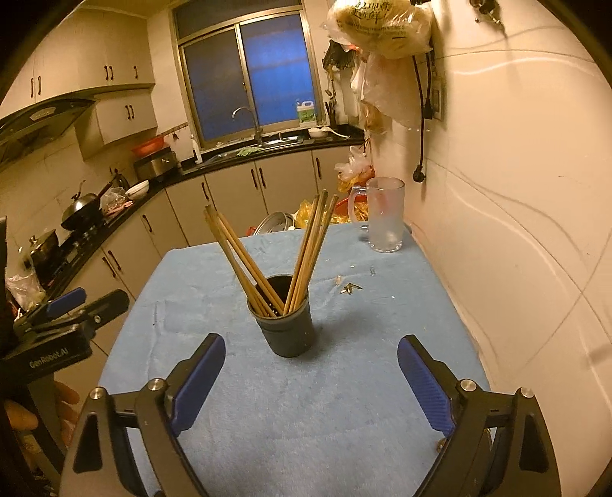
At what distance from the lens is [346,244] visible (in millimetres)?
538

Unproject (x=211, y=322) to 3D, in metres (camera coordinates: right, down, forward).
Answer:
(-0.183, 0.099, 0.404)

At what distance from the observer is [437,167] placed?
517mm

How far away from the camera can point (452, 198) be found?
0.484m

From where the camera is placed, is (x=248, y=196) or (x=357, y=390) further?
(x=248, y=196)

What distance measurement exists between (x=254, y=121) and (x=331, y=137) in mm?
827

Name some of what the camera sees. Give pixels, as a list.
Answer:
- glass mug [384, 214]
- tiled wall [516, 229]

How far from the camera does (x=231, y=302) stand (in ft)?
1.443

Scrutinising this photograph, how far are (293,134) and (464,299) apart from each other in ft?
5.724

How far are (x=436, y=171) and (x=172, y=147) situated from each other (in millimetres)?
2122

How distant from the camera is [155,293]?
1.614ft

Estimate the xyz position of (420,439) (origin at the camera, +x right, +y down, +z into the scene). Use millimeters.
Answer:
(135, 208, 207)

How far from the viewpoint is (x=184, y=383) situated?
2.87 inches

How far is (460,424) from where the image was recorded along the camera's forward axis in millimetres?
51

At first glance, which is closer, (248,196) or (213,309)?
(213,309)

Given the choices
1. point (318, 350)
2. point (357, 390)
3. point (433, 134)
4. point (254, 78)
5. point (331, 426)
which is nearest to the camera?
point (331, 426)

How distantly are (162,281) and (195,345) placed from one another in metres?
0.266

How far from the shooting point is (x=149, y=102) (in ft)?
4.299
